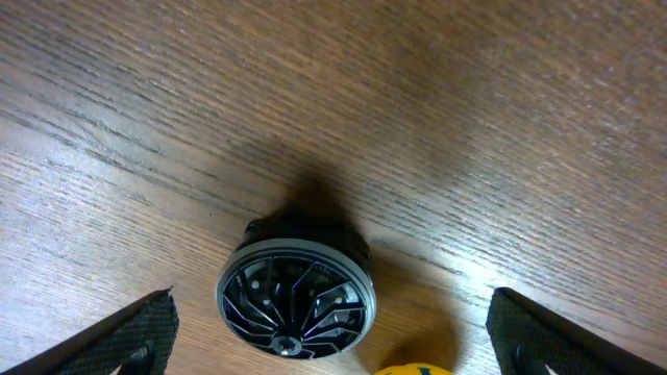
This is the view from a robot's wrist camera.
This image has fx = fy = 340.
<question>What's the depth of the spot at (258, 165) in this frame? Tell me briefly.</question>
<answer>It's about 11.2 centimetres away.</answer>
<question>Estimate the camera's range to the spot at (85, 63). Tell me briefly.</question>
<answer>Around 10.0 centimetres.</answer>
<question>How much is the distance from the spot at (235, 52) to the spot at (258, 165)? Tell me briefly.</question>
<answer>It comes to 3.5 centimetres.</answer>
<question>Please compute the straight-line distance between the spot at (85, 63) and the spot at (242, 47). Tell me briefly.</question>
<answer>It's about 4.8 centimetres.</answer>
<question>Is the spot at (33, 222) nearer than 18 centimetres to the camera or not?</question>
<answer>Yes</answer>
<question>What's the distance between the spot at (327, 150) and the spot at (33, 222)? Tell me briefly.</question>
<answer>Around 11.9 centimetres.</answer>
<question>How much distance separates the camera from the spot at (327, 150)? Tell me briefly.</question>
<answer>10.9 centimetres from the camera.</answer>
